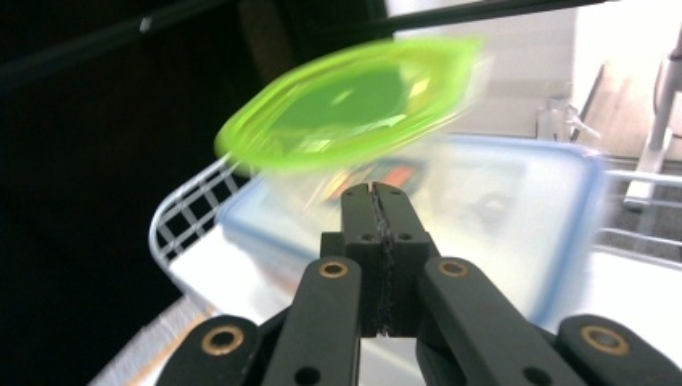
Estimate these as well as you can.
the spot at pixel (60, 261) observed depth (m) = 1.011
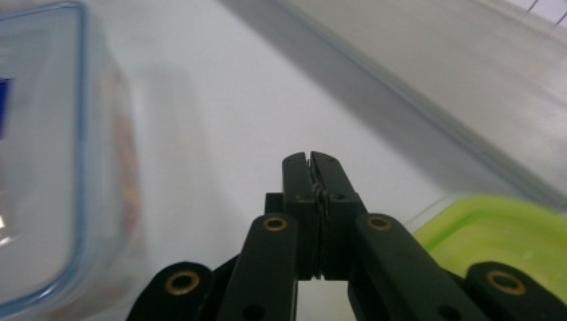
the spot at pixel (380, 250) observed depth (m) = 0.060
